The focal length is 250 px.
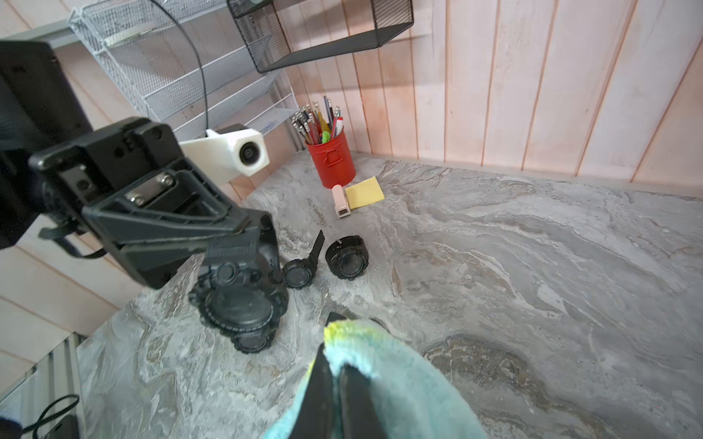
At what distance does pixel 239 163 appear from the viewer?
0.736ft

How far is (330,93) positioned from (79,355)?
30.95 inches

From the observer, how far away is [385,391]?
0.230ft

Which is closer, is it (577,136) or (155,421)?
(155,421)

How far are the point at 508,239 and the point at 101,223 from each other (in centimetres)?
45.8

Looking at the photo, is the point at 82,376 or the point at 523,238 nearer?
the point at 523,238

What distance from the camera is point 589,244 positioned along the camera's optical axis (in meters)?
0.327

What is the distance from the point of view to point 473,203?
1.435 ft

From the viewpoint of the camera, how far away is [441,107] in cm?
51.0

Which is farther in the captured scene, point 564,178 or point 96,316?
point 96,316

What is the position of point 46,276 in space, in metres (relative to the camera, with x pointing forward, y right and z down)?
(0.498, -0.590, 0.113)

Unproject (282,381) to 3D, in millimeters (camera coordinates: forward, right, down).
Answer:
(332, -73, 208)

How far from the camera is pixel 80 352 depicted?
497 millimetres

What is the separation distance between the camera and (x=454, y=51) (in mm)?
440

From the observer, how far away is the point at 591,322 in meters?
0.270

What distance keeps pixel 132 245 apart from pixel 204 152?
0.286ft

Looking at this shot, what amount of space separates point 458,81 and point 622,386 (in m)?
0.452

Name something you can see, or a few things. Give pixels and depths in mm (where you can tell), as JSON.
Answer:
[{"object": "chunky black plastic wristwatch", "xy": [241, 304]}, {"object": "small pale stapler", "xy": [341, 202], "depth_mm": 521}]
